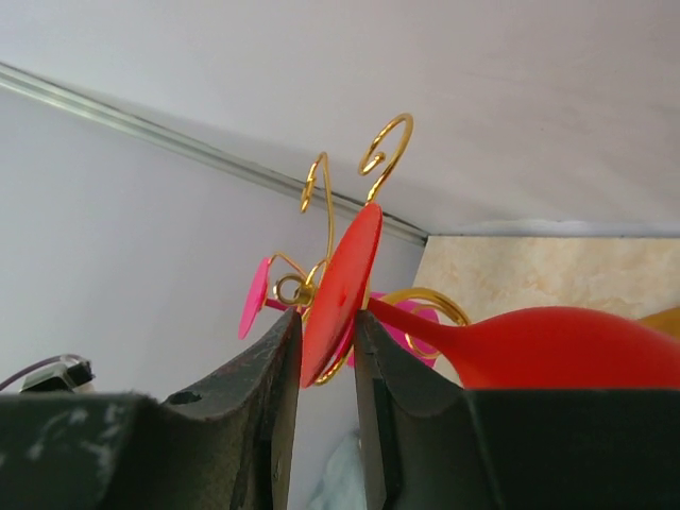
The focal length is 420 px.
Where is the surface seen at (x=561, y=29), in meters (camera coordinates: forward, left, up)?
(0.217, -0.117, 0.121)

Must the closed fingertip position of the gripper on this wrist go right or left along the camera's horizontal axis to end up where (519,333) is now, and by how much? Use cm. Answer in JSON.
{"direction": "right", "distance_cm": 7.9}

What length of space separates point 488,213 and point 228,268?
0.492 m

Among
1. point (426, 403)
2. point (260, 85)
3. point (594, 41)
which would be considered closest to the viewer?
point (426, 403)

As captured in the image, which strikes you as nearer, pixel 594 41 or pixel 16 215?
pixel 594 41

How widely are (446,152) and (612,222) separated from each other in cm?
19.8

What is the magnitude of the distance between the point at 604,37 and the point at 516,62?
0.052 meters

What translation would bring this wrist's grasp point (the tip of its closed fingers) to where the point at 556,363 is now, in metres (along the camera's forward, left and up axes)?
(0.012, -0.088, -0.021)

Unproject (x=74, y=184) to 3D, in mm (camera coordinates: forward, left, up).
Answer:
(739, 475, 133)

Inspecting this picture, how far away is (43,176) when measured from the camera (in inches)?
28.58

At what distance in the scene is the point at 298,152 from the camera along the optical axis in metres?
0.633

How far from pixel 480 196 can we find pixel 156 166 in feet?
1.906

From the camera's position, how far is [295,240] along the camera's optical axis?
85.1 centimetres

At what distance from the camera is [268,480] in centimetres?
7.9

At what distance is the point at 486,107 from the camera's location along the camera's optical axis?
0.327 metres

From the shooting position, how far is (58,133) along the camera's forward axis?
0.728 meters

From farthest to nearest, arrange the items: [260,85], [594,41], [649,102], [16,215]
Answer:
[16,215]
[260,85]
[649,102]
[594,41]

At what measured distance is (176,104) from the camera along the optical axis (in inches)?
23.19

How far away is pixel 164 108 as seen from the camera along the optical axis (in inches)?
24.96

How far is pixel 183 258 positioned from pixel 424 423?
0.813 metres

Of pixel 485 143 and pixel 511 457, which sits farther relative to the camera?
pixel 485 143

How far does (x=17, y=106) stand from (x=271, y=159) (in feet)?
1.461

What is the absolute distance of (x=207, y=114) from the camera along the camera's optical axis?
58.8 cm

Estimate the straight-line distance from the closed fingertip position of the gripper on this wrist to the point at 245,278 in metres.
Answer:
0.706

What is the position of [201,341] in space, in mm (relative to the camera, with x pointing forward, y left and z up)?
(815, 272, -163)

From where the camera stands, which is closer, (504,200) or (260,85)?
(260,85)

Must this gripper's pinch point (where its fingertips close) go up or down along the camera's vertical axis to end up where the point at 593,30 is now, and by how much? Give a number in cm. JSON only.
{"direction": "up", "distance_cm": 13.7}
